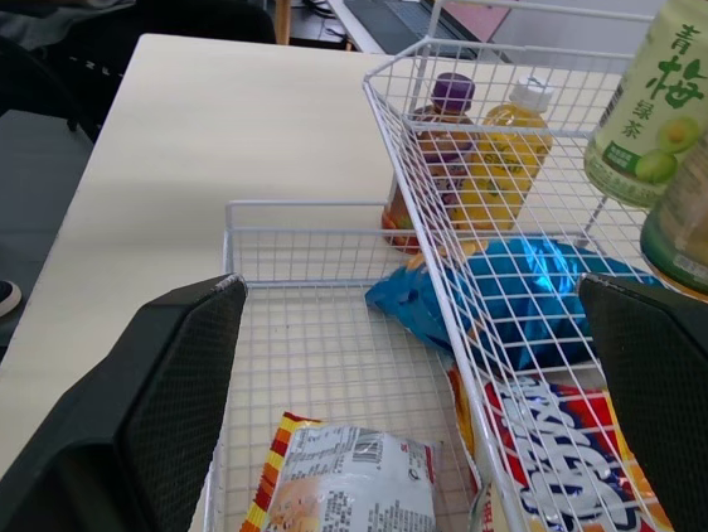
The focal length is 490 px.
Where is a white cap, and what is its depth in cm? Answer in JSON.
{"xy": [531, 95], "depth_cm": 35.2}
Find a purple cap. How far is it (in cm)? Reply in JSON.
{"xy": [452, 95], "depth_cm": 31.5}
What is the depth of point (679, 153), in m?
0.237
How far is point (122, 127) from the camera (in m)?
0.500
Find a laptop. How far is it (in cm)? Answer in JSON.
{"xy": [396, 23], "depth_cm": 116.5}
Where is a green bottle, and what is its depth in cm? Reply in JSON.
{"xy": [707, 33], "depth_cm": 20.6}
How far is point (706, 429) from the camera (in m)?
0.066
